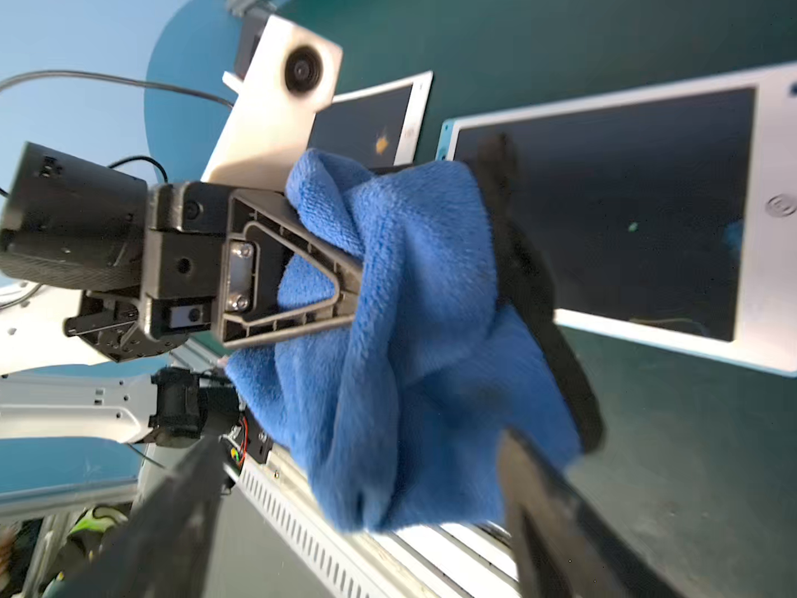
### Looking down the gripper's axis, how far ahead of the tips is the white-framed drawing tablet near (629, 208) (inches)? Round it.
Approx. 9 inches.

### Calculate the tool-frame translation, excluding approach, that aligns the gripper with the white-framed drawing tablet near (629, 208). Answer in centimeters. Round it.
It's 22 centimeters right and 2 centimeters down in the gripper's frame.

